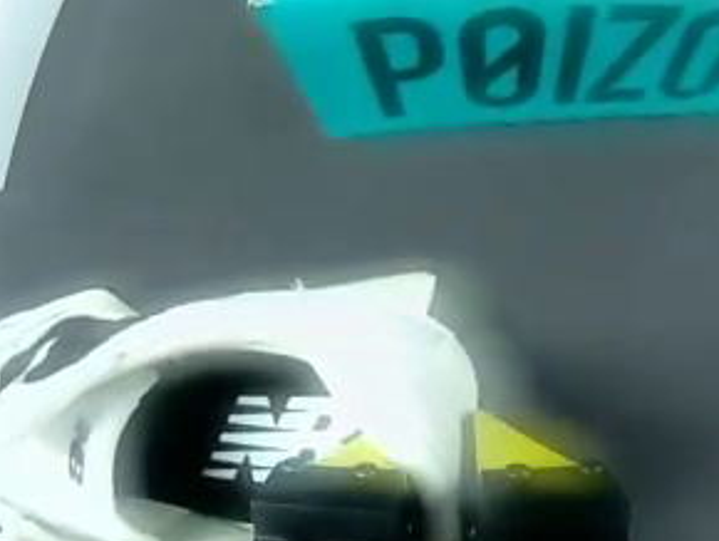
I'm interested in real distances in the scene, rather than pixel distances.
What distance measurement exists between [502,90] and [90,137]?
0.390m

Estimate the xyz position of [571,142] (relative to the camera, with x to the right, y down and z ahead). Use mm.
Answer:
(152, -92, 350)

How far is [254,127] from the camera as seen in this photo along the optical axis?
41.4 centimetres

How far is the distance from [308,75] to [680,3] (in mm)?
227

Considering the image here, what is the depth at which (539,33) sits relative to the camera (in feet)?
0.850

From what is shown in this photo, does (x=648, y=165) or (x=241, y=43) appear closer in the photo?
(x=648, y=165)

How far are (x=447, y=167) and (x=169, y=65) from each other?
29.2cm

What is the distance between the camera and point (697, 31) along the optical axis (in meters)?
0.236

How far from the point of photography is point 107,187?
43.9cm

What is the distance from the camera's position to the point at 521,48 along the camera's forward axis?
10.79 inches

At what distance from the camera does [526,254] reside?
13.38 inches

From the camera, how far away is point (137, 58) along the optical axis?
0.473 metres

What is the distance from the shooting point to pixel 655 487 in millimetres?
285

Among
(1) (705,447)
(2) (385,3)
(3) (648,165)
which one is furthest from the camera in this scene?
(3) (648,165)

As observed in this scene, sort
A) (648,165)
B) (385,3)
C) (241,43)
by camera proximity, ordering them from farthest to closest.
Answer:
(241,43) > (648,165) > (385,3)

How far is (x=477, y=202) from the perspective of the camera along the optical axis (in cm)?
35.6

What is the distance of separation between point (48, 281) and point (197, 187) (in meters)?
0.182

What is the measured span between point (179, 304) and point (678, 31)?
0.394 m

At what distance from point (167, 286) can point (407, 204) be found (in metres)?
0.200

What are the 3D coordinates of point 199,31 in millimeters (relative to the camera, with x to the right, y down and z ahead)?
(-165, -227, 460)

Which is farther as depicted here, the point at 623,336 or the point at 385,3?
the point at 623,336

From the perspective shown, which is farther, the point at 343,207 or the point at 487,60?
the point at 343,207

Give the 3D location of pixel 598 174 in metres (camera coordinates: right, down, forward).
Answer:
(0.168, -0.067, 0.339)
